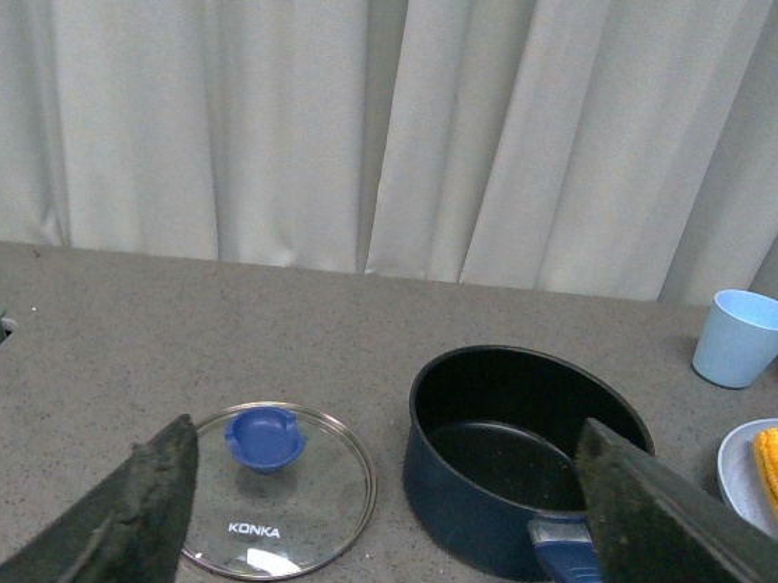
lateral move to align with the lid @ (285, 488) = left by 0.045 m
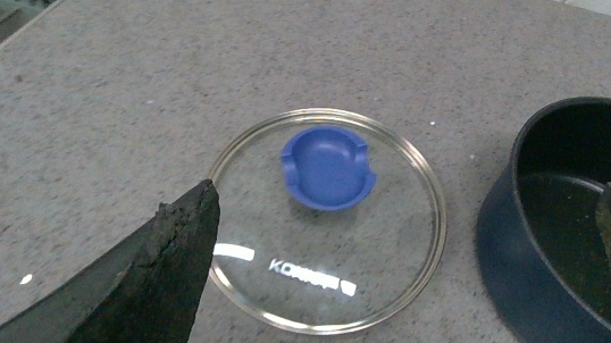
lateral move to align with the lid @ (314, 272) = left by 0.040 m
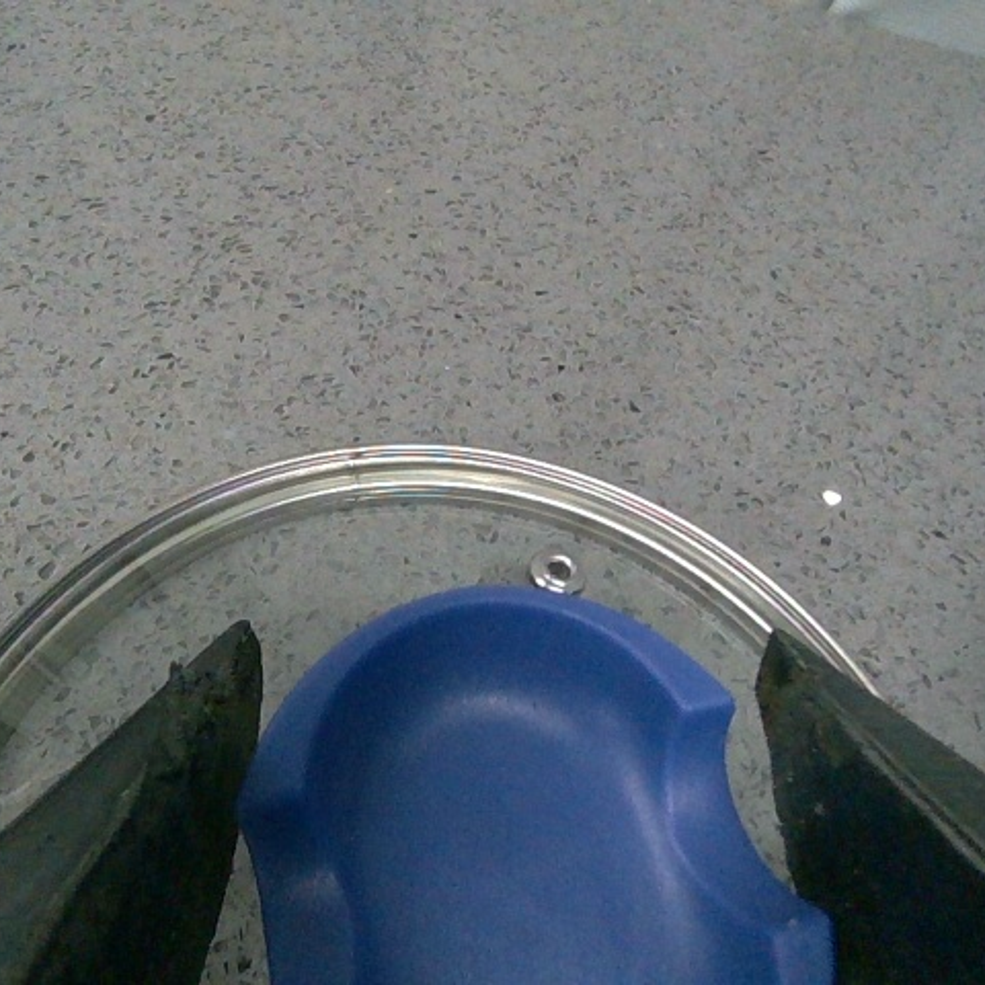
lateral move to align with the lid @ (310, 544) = left by 0.031 m
